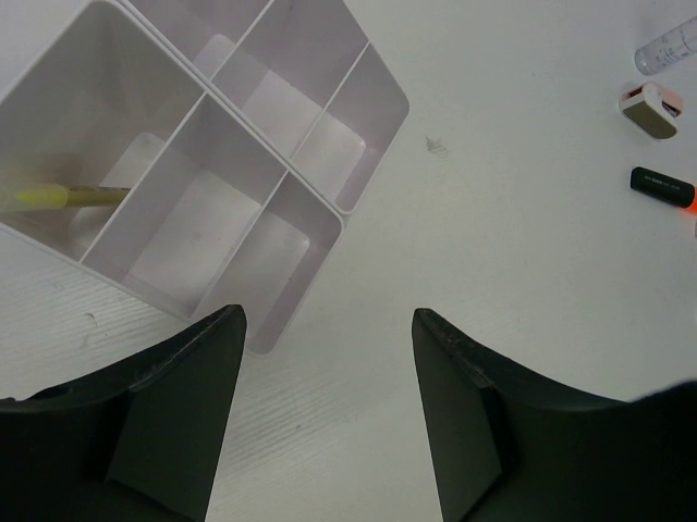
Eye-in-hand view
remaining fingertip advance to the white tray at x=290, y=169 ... 0.100 metres.
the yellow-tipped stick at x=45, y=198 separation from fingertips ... 0.138 metres.
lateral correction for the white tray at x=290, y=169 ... Left.
